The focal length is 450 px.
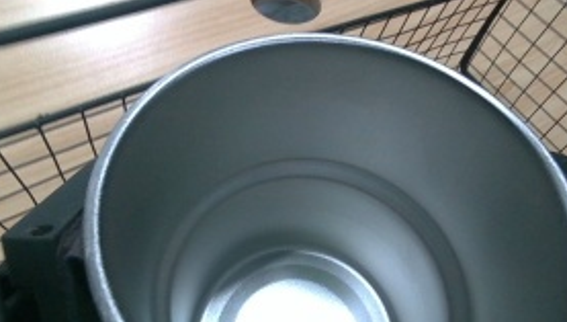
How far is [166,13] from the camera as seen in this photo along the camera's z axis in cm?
29.0

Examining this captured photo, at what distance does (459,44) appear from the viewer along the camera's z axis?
0.305 metres

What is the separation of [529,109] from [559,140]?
0.027 m

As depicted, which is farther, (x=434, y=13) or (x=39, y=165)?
(x=434, y=13)

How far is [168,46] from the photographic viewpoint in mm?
273

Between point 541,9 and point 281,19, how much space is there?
212 millimetres

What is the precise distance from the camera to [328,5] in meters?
0.316

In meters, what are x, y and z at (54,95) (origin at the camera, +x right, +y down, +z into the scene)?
(-0.122, -0.035, 0.243)

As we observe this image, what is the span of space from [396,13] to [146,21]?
16.3 cm

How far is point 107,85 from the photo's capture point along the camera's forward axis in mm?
251

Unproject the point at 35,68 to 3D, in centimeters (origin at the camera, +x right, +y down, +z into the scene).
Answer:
(-13.6, -5.1, 25.2)

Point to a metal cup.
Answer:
[330, 240]

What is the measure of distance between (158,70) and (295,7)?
0.120 m

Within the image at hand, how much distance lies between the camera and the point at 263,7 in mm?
324

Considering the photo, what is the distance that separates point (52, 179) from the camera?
0.213 meters

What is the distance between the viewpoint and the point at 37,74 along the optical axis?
0.249 m
